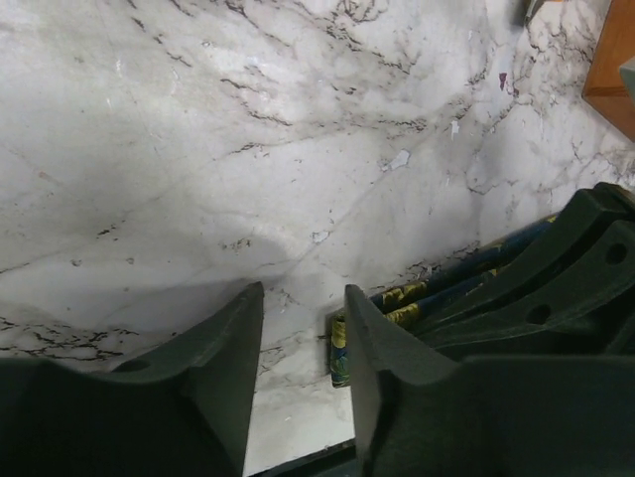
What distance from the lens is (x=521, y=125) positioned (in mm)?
235

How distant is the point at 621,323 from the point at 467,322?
5.2 cm

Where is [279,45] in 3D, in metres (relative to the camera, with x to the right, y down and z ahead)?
(-0.014, -0.068, 0.132)

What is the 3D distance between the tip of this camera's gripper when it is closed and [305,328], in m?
0.031

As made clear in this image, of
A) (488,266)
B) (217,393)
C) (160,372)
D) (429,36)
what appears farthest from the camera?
(488,266)

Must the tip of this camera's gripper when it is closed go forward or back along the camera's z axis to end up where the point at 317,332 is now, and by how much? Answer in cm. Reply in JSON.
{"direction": "forward", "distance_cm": 2.9}

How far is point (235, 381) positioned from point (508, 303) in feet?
0.380

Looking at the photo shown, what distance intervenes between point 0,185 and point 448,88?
181 mm

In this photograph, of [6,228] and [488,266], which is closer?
[6,228]

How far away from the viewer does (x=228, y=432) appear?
0.105m

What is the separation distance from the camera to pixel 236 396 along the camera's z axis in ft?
0.373

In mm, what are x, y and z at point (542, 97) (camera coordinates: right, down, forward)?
(139, -91, 242)

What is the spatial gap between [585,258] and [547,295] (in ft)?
0.061

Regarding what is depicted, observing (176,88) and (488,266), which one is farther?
(488,266)

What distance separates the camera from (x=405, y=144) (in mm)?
181

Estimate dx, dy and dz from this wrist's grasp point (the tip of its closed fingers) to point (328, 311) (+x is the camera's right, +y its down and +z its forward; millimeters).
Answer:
(11, 13, 30)

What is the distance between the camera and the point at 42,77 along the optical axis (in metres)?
0.097

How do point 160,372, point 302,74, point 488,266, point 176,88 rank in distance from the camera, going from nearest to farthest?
point 160,372 → point 176,88 → point 302,74 → point 488,266

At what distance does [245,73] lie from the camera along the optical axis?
0.128m

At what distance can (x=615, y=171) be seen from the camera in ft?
1.140

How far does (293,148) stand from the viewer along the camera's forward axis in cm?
14.6

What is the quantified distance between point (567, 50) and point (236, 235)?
0.245m

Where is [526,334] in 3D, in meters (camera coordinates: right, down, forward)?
(0.081, 0.036, 0.152)

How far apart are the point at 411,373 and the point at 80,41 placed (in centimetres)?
11.3

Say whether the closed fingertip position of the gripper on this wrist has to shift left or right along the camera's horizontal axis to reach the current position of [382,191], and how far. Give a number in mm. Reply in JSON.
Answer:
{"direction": "right", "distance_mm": 35}

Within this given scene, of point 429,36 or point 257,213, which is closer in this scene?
point 257,213

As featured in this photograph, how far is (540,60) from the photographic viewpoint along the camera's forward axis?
0.751 ft
